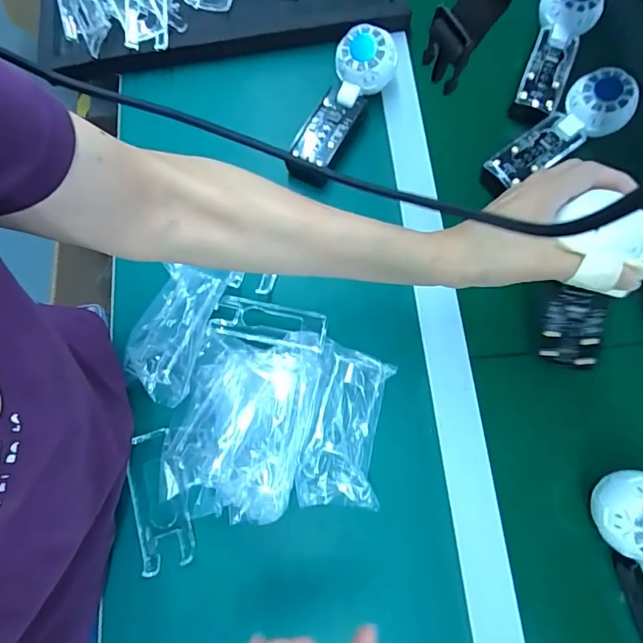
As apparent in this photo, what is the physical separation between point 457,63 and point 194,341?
1.005ft

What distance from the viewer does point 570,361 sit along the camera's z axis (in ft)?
1.320

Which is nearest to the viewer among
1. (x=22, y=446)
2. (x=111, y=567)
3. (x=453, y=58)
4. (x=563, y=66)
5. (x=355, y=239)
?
(x=22, y=446)

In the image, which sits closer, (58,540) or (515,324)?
(58,540)

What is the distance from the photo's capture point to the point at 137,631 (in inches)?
14.67

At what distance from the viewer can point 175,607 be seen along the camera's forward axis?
15.35 inches

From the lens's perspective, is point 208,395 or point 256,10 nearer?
point 208,395

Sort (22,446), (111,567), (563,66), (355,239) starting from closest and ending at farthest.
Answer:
1. (22,446)
2. (355,239)
3. (111,567)
4. (563,66)

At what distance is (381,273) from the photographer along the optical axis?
30.8cm

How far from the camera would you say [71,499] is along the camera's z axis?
25.1 cm

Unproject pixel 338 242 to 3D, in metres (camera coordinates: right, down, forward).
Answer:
(0.011, -0.052, 0.298)

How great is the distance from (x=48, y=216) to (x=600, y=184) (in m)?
0.322

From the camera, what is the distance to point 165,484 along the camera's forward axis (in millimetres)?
394

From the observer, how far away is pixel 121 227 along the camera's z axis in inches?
10.41

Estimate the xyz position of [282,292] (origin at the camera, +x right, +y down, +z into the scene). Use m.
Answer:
(-0.038, -0.029, 0.444)

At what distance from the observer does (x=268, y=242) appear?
299mm

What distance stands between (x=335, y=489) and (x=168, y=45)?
1.664 ft

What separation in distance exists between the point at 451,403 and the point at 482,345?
69 mm

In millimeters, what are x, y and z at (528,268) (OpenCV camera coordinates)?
(126, -33, 283)

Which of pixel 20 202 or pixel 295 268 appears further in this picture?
pixel 295 268

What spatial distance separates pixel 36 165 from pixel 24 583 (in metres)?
0.194

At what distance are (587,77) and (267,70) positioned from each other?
346 millimetres

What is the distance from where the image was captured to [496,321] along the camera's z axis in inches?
17.12
